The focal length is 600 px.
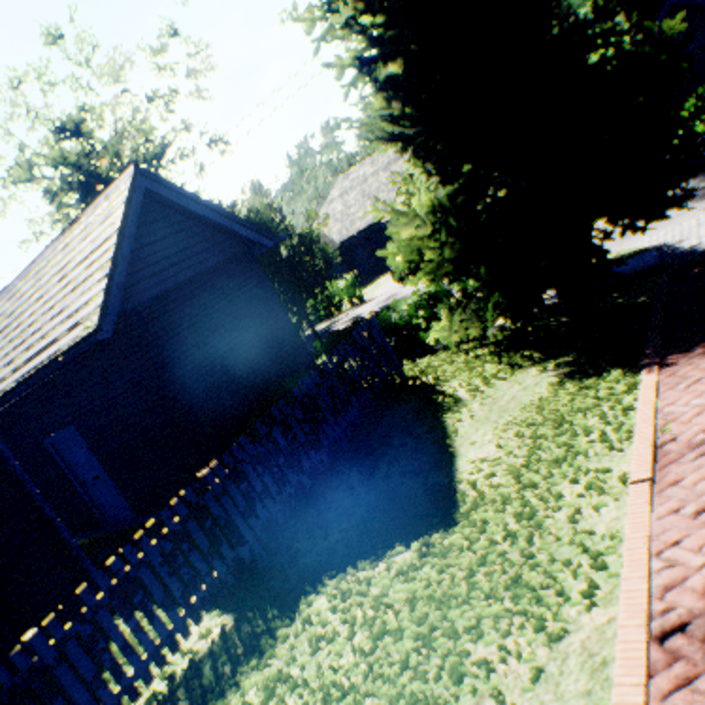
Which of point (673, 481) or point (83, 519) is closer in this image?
point (673, 481)

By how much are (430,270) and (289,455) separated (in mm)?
5670

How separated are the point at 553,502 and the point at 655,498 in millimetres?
1014

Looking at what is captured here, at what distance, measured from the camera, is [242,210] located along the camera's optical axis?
19791 mm

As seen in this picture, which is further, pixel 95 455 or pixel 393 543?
pixel 95 455

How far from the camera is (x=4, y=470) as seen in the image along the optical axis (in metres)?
7.95

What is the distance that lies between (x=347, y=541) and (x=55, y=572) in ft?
14.4

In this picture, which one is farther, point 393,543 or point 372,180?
point 372,180

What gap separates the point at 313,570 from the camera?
6.77 meters

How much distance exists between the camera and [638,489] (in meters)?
5.50

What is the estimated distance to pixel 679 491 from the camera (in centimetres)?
527

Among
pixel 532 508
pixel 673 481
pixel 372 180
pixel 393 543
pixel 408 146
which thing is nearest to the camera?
pixel 673 481

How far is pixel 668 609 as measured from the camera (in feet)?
13.3

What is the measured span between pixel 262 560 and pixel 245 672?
2003 mm

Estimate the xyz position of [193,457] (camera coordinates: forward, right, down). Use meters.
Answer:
(10.71, -2.97, 1.95)

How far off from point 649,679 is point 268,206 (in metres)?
19.5

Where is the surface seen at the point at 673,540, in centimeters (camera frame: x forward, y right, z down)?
(467, 236, 142)

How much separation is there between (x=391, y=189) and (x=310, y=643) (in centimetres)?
4180

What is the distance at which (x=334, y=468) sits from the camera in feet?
29.8

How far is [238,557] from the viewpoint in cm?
704

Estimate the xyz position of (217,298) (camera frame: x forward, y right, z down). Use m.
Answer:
(12.68, -2.91, -1.09)

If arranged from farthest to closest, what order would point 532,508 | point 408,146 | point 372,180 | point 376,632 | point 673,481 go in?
1. point 372,180
2. point 408,146
3. point 532,508
4. point 673,481
5. point 376,632

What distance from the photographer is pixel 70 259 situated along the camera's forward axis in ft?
38.2
